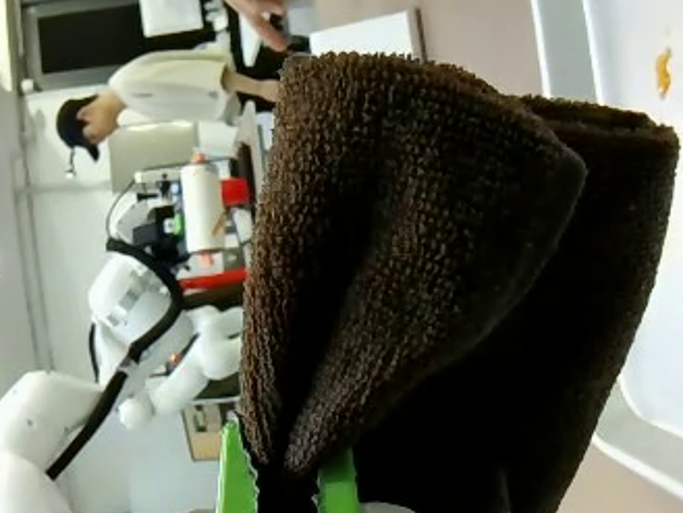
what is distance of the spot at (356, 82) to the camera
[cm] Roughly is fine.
Roughly 11 cm.

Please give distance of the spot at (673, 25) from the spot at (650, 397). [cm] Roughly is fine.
Around 19 cm.

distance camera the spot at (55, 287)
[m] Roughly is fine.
It's about 5.17 m away.

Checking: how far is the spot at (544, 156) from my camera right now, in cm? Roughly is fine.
Roughly 11 cm.

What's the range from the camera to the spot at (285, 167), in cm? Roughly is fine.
About 12 cm.

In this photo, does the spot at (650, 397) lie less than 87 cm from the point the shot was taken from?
yes

